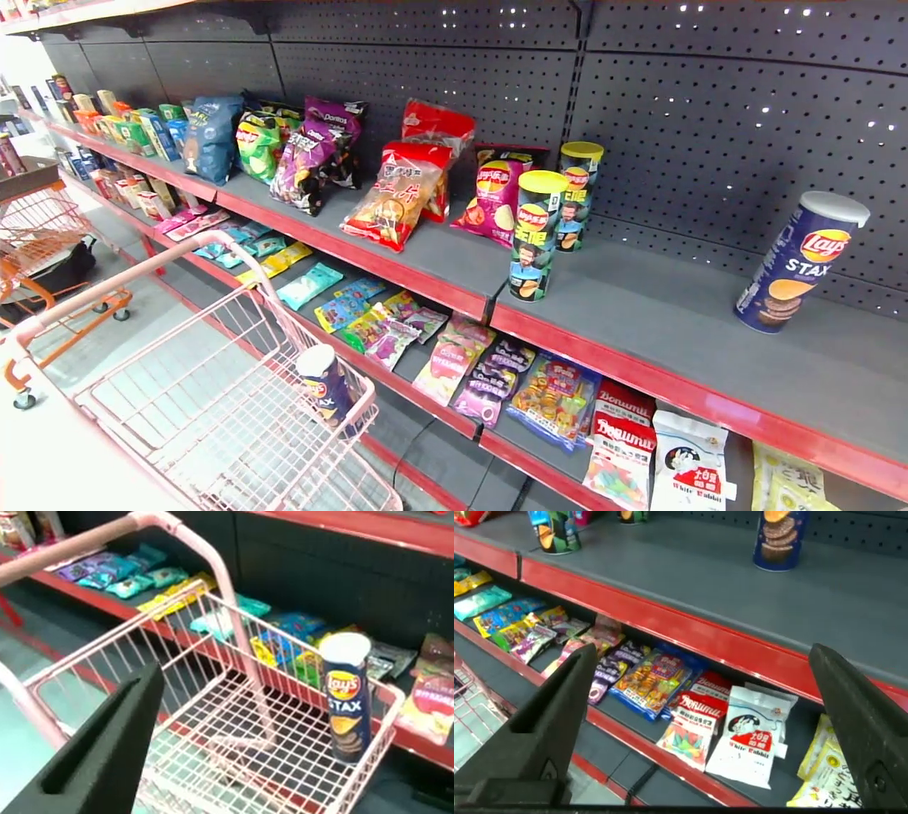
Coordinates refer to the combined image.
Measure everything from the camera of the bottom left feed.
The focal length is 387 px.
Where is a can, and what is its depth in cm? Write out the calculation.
Position in the image: (344, 713)
Edge pixels: (326, 698), (370, 697)
Apparent size = sqrt((370 - 326)**2 + (698 - 697)**2) = 44 px
True size ~ 6.0 cm
Distance from the camera = focal length * true size / apparent size = 387 * 6.0 / 44 = 52.8 cm
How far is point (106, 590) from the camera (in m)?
1.212
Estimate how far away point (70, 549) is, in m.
0.611
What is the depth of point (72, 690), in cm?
161.2
